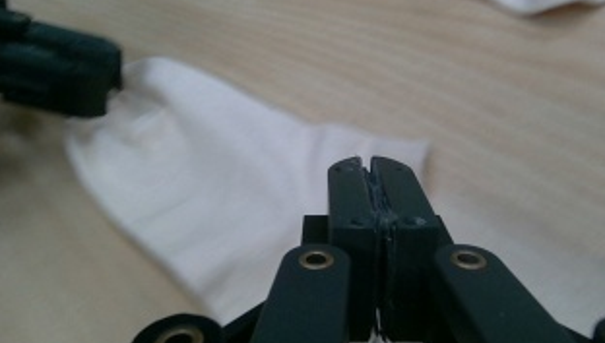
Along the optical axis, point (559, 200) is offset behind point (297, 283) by 0.06m.
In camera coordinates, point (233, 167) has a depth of 0.17m.
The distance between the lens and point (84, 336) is 0.16m.
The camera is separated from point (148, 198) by 0.18m.
